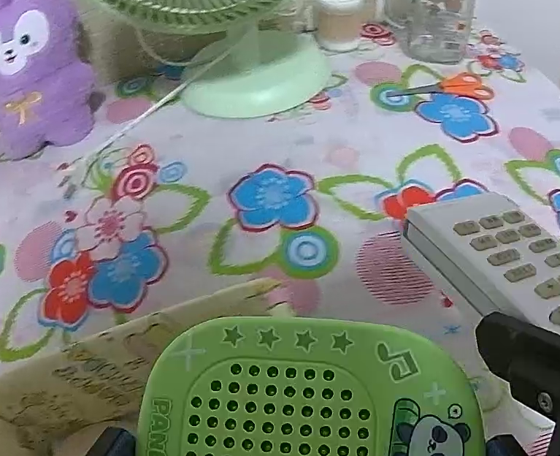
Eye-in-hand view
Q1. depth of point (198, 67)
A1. 497 millimetres

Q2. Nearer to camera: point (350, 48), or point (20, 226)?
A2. Point (20, 226)

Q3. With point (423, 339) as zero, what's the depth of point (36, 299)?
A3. 235 millimetres

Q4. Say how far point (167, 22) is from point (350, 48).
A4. 266 millimetres

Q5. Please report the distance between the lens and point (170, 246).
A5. 360 millimetres

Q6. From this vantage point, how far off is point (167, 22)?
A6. 348 millimetres

